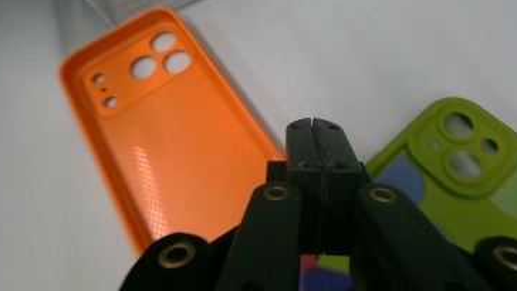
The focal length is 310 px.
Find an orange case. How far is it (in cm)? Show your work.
Pixel: (183, 148)
Edge pixels: (101, 171), (234, 92)
Apparent span = sqrt((234 - 101)**2 + (171 - 92)**2) = 155 px
Actual span ~ 7.7 cm
Depth = focal length * actual span / apparent span = 310 * 7.7 / 155 = 15.4 cm
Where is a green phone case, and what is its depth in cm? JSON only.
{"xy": [489, 188], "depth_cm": 12.2}
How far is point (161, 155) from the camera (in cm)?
15.7
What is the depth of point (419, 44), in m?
0.167
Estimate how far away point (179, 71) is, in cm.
17.7
